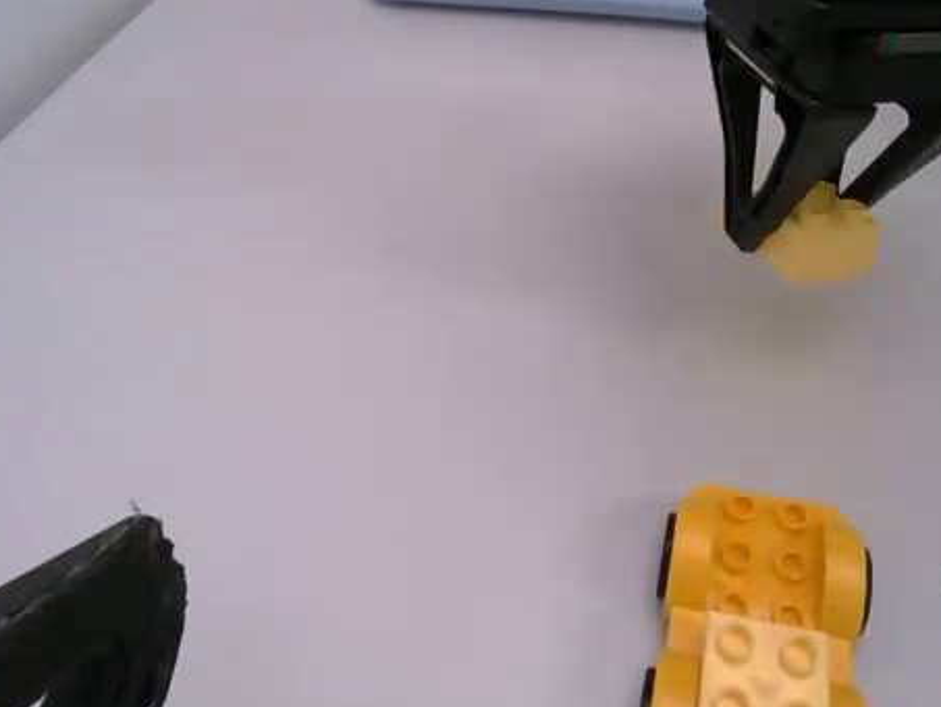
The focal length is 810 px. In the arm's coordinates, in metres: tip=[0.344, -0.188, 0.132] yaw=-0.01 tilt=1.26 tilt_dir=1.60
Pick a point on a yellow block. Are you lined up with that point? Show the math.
Yellow block: at (823, 244)
Going straight down, the gripper lands: below the picture
Offset right in the picture ≈ 0.078 m
Offset up in the picture ≈ 0.160 m
Picture right, in the arm's axes = (cos(yaw), sin(yaw)) = (cos(-0.01), sin(-0.01)) = (1.000, -0.010)
Picture up, in the arm's axes = (-sin(yaw), cos(yaw)) = (0.010, 1.000)
Move = offset right × picture right + offset up × picture up = 0.078 × (1.000, -0.010) + 0.160 × (0.010, 1.000) = (0.080, 0.159) m
New position = tip + move = (0.344, -0.188) + (0.080, 0.159) = (0.424, -0.029) m
Distance to move = √(0.080² + 0.159²) = 0.178 m
Lined up (within 0.02 m)? 0.178 ≥ 0.02, so no
